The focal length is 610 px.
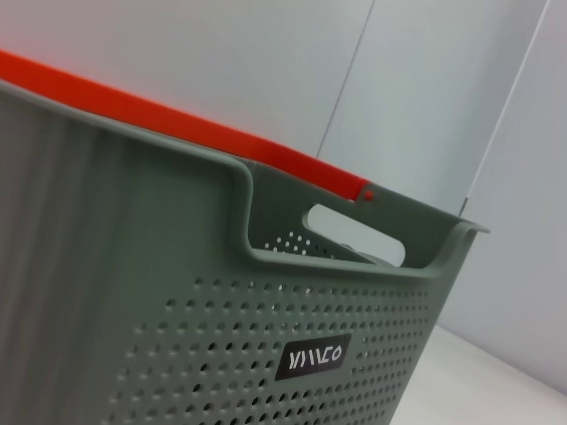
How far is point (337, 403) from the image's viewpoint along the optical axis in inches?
14.47

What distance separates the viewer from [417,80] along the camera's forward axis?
0.754 metres

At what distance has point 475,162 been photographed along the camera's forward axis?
3.072 feet

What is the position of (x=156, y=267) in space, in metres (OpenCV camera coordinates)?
(-0.049, 0.021, 0.235)

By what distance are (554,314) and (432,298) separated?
55.1 centimetres

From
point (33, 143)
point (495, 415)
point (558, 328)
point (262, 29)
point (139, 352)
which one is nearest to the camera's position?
point (33, 143)

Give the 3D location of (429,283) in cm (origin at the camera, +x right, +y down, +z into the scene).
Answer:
(9.6, 4.7, 40.3)

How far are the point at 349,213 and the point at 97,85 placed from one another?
0.235 metres

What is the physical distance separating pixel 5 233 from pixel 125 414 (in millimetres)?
89

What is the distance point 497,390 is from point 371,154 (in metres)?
0.333

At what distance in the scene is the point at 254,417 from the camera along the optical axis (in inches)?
12.21

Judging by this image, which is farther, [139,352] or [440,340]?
[440,340]

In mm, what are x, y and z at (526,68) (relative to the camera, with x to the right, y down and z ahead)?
(366, -218, 926)

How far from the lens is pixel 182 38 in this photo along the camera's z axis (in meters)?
0.509

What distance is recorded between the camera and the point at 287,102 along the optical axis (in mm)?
615

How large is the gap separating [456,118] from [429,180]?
0.306 feet

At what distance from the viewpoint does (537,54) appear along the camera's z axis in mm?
918

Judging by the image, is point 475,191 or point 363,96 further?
point 475,191

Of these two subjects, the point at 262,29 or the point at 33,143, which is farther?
the point at 262,29

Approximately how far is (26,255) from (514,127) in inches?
33.49

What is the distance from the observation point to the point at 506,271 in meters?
0.924

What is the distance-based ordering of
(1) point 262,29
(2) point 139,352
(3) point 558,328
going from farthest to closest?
(3) point 558,328
(1) point 262,29
(2) point 139,352

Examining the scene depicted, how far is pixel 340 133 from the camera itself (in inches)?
27.12
